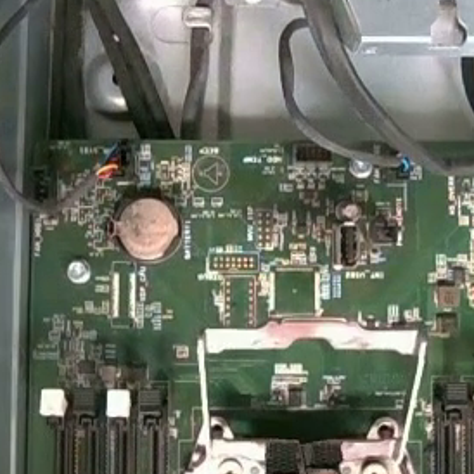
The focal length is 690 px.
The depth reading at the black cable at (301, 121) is 0.181 meters.
